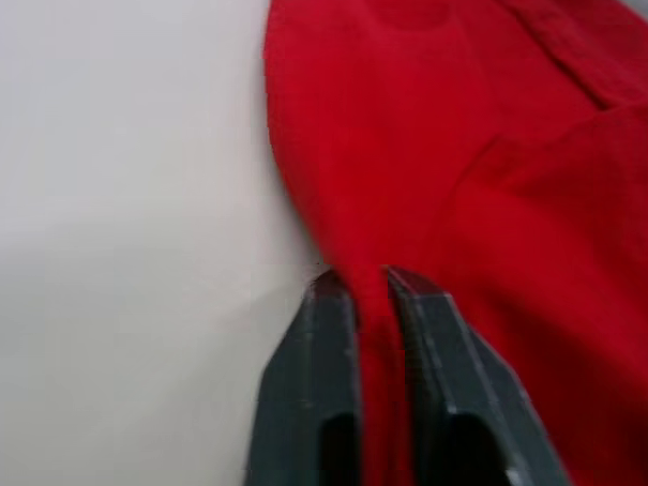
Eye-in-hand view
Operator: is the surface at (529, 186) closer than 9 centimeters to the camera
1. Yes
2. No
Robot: 2
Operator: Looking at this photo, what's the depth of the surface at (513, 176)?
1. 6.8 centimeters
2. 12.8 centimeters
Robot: 2
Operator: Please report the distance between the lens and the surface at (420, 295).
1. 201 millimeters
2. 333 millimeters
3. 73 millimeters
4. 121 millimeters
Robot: 3
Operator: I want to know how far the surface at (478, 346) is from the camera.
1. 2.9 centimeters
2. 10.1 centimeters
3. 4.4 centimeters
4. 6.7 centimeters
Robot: 4
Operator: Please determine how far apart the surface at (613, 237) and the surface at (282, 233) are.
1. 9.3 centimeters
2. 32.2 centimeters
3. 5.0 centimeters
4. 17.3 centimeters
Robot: 1
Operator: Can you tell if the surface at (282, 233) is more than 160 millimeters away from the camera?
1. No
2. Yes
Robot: 1
